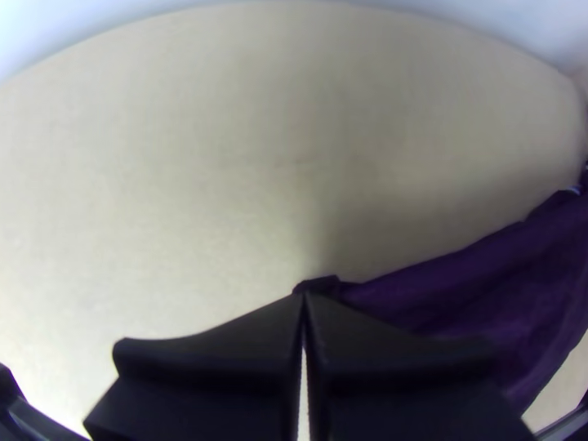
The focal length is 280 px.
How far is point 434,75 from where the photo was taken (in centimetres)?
19.7

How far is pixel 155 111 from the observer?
0.146m

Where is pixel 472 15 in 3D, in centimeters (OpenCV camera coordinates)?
(26.7, -31.5, 27.7)

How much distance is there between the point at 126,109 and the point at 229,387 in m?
0.169

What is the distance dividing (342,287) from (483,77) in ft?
0.864

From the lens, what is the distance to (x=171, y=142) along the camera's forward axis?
145 millimetres

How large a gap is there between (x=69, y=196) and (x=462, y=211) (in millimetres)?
258

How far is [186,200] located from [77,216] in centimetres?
6.9

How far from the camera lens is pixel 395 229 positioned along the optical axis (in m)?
0.162

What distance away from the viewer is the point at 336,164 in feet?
0.530

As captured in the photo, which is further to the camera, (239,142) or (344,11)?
(344,11)

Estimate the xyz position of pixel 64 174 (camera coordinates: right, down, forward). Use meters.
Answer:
(-0.140, -0.029, 0.128)

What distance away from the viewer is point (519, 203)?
0.195m

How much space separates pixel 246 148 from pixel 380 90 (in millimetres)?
107

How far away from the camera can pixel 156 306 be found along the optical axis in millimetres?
128

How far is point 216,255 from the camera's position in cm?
13.9

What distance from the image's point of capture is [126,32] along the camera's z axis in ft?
0.496

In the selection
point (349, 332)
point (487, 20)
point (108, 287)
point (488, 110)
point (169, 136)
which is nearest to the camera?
point (349, 332)

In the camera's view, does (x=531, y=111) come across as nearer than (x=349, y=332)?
No

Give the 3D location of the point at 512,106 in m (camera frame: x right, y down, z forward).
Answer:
(0.239, -0.128, 0.222)

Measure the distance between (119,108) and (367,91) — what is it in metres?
0.165

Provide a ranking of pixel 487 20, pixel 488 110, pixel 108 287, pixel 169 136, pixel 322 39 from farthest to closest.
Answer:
pixel 487 20
pixel 488 110
pixel 322 39
pixel 169 136
pixel 108 287
